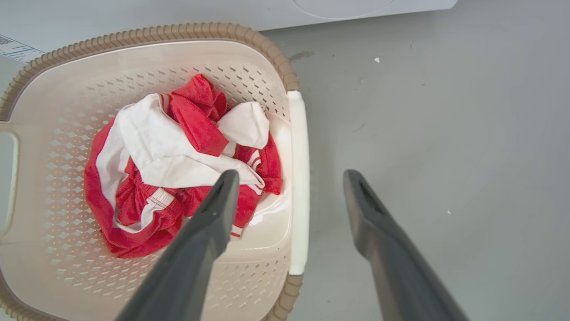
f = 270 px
Which lies at a shorter distance from the camera: the point at column 229, row 263 or the point at column 402, row 45?
(A) the point at column 402, row 45
(B) the point at column 229, row 263
Answer: B
Find the distance between the point at column 53, row 250 and the camera.
(A) 30.6 cm
(B) 18.0 cm
Answer: A
I want to know how far the point at column 37, row 81 is from the camera.
(A) 13.5 cm
(B) 58.5 cm
(C) 28.1 cm
(D) 6.5 cm
Answer: C
I'd like to know the distance between the point at column 198, row 98 and the point at column 480, row 61.
(A) 13.1 cm
(B) 7.3 cm
(C) 23.3 cm
(D) 41.5 cm
Answer: D
How far from the camera would you say the point at column 480, row 61 is?
(A) 39.8 cm
(B) 15.2 cm
(C) 24.6 cm
Answer: A
